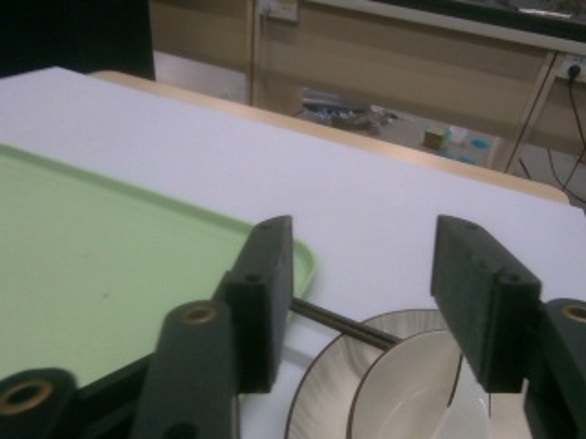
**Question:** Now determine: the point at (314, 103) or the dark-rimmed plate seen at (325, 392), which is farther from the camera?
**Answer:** the point at (314, 103)

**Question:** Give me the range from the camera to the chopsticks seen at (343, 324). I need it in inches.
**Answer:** 9.1 inches

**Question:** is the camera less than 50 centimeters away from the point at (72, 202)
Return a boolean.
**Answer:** true

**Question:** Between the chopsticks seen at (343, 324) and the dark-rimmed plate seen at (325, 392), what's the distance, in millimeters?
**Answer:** 39 millimeters

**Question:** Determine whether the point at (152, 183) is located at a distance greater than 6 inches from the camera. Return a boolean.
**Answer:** true

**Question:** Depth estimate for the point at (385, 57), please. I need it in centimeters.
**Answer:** 158.2 centimeters

